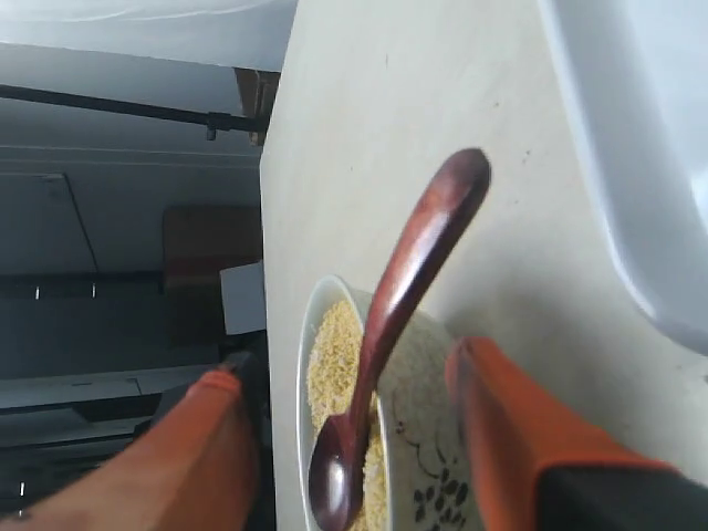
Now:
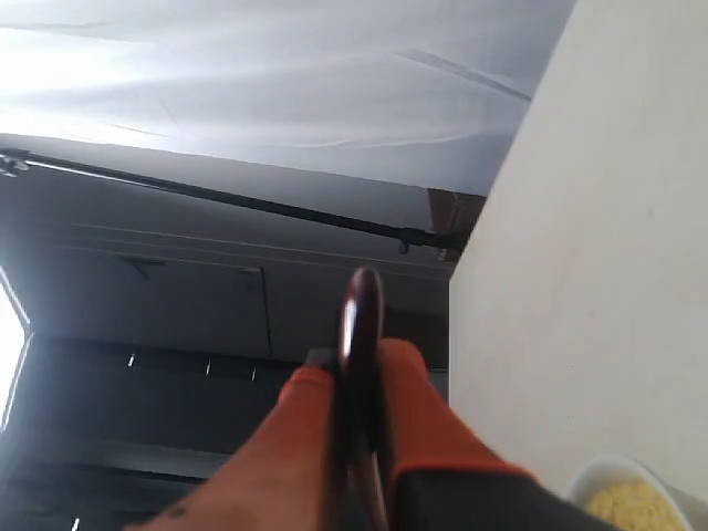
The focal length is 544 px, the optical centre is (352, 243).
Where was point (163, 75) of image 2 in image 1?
out of view
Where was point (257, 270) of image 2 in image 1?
[59, 176]
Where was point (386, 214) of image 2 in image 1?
[195, 101]
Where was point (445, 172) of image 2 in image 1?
[239, 47]
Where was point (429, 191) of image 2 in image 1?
[235, 71]
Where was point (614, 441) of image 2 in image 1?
[367, 277]
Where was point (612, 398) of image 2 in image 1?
[365, 241]
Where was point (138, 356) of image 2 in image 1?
out of view
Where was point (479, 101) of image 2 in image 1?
out of view
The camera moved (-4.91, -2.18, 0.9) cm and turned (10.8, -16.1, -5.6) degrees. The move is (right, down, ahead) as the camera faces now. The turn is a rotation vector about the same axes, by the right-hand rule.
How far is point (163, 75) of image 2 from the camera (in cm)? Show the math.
Same point in image 1: out of view, so can't triangulate
Depth by eye ≈ 75.1 cm
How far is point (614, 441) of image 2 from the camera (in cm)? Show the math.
Same point in image 1: (367, 277)
Lens distortion: small
Without the rotation = (367, 277) rotated by (-10.8, 16.1, 5.6) degrees = (520, 397)
Disparity in x = 520 - 614 = -94 px
Pixels from centre = 520 - 352 = 168 px
Depth = (focal length × move right - pixels from centre × move ahead) / disparity = (544 × (-4.91) - 168 × 0.9) / (-94) = (-2671.04 - 151.2) / (-94) = -2822.24 / (-94) = 30.0 cm
